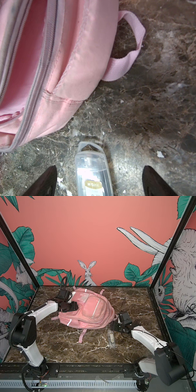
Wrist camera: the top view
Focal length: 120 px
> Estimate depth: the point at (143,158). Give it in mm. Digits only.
131
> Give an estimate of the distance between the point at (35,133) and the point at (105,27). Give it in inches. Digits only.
5.0
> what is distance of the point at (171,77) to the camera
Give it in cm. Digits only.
12.4
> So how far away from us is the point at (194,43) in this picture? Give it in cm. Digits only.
11.8
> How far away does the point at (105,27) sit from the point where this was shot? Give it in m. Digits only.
0.105
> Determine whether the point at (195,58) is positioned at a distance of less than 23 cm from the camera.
yes
